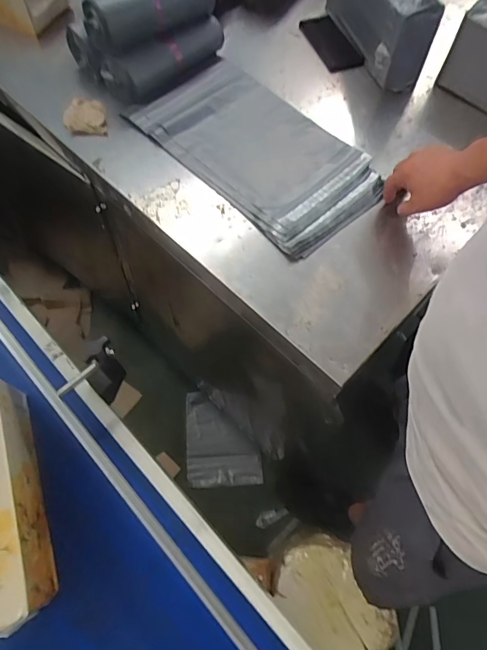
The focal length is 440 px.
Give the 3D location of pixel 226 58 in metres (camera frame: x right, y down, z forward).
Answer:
(-0.035, -0.549, 0.910)

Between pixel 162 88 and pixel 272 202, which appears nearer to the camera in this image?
pixel 272 202

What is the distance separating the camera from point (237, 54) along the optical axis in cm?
91.7

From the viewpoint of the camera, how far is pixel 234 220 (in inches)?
28.14

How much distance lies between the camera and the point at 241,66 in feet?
2.962

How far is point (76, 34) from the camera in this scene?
81.1 centimetres

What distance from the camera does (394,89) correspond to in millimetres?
893

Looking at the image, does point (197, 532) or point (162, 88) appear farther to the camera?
point (162, 88)

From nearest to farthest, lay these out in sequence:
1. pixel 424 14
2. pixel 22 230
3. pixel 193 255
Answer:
pixel 193 255, pixel 424 14, pixel 22 230

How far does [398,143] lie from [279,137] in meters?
0.233

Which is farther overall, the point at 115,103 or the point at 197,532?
the point at 115,103

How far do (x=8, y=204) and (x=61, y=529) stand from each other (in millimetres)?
1095

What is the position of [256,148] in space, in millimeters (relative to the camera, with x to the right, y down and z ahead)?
(23, -312, 780)

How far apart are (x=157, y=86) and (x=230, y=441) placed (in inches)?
39.54

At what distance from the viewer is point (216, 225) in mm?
710

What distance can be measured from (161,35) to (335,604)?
3.981 ft

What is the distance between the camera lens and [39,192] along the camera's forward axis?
135.7 centimetres

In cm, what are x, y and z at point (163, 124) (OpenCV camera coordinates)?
(-14.4, -36.2, 79.6)

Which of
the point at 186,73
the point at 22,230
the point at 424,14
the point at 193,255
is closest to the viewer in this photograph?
the point at 193,255

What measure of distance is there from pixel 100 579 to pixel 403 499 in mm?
465

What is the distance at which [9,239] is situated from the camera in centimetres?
148.6

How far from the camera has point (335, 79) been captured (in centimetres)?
90.2

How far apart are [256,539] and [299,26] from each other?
1.305m
